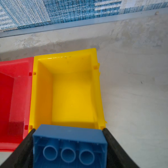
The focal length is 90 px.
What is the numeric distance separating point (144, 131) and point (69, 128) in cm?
18.6

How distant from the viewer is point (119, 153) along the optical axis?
7.1cm

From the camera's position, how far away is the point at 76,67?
20.9 centimetres

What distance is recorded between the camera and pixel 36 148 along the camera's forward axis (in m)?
0.073

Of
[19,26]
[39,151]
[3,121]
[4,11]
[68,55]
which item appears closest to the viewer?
[39,151]

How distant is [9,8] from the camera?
0.814ft

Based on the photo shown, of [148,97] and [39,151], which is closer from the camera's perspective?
[39,151]

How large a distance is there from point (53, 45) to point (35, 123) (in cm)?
20.6

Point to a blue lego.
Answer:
(69, 144)

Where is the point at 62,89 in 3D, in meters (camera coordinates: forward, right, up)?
(0.227, -0.055, -0.012)

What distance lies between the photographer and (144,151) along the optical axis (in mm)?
205

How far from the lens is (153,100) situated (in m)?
0.224

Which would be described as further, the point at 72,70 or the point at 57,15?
the point at 57,15

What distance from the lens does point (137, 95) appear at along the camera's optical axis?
22.7 centimetres

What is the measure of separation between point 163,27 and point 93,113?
0.831 feet

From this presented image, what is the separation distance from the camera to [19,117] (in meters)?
0.220

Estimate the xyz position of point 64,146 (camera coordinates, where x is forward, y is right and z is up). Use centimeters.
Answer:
(7.4, -1.6, -4.6)

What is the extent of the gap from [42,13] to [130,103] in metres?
0.336
